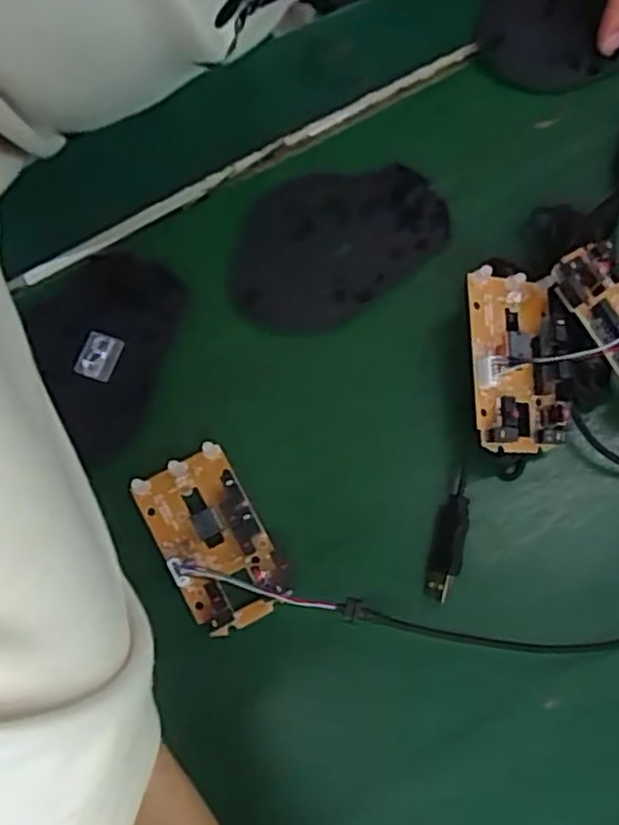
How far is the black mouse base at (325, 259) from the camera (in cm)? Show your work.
Edges: (236, 312), (423, 175)
True size ~ 11.3 cm
Size in the image = sqrt((423 - 236)**2 + (312 - 175)**2) = 232 px
Focal length ~ 710 px
Depth = focal length * true size / size in the image = 710 * 11.3 / 232 = 34.6 cm
